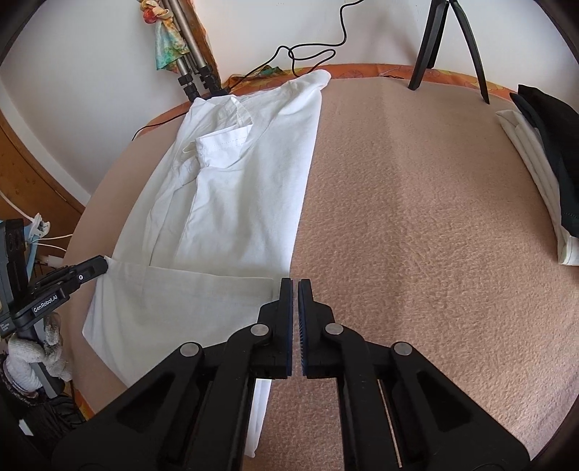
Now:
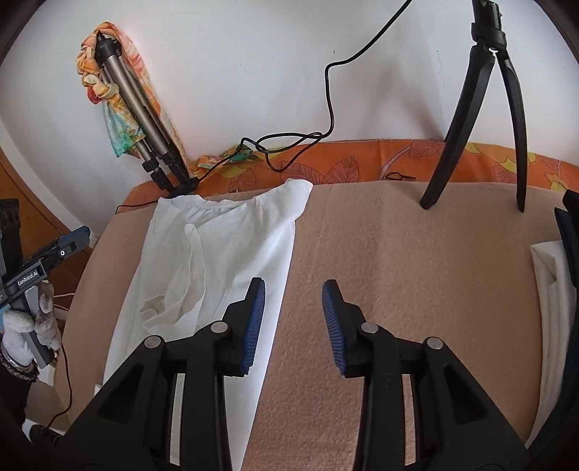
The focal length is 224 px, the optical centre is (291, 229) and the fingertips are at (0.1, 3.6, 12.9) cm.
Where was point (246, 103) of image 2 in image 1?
[278, 32]
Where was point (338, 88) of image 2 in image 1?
[348, 24]
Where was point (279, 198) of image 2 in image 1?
[309, 77]
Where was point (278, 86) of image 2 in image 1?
[305, 20]
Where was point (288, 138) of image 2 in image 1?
[313, 47]
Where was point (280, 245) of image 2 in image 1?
[310, 105]
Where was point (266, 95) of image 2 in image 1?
[295, 26]
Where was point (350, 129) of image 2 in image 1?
[355, 55]
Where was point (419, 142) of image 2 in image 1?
[405, 66]
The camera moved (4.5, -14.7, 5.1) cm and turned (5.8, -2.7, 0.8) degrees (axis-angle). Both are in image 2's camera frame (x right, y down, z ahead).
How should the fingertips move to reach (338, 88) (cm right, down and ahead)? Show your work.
Match in image 1: (348, 24)
Lens distortion: too large to triangulate
Depth ≈ 22.3 cm
Right of the camera ≈ 5.5 cm
Down from the camera ≈ -16.7 cm
Offset = (right, down, depth) - fingertips = (5.5, -16.7, 22.3) - (0.1, 3.6, 12.9) = (5.4, -20.3, 9.4) cm
Between the fingers? no
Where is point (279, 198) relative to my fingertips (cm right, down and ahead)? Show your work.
Match in image 1: (309, 77)
Lens distortion: too large to triangulate
Depth ≈ 21.4 cm
Right of the camera = (x - centre x) · depth / focal length = (279 - 291) · 21.4 / 224 = -1.1 cm
Down from the camera = (y - centre y) · depth / focal length = (198 - 229) · 21.4 / 224 = -3.0 cm
Offset = (right, down, depth) - fingertips = (-1.1, -3.0, 21.4) - (0.1, 3.6, 12.9) = (-1.2, -6.6, 8.5) cm
Between the fingers? no
